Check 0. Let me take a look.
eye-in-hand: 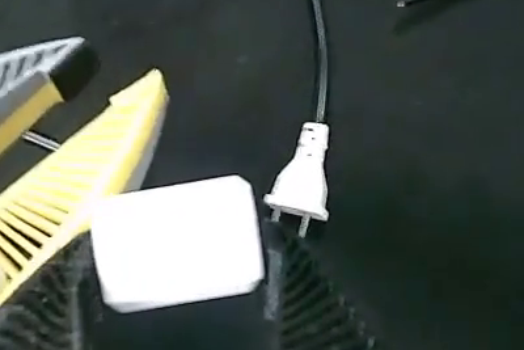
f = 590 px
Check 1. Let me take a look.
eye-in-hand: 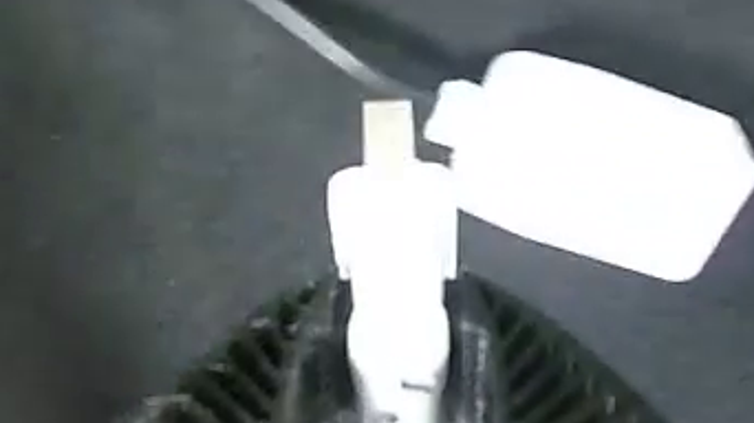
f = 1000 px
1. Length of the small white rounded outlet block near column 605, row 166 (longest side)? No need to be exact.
6 centimetres
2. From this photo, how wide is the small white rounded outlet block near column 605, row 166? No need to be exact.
3 centimetres
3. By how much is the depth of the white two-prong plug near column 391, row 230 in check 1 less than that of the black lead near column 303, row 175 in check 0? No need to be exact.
12 centimetres
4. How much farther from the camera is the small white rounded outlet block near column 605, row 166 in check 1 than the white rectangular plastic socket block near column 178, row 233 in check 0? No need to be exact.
5 centimetres
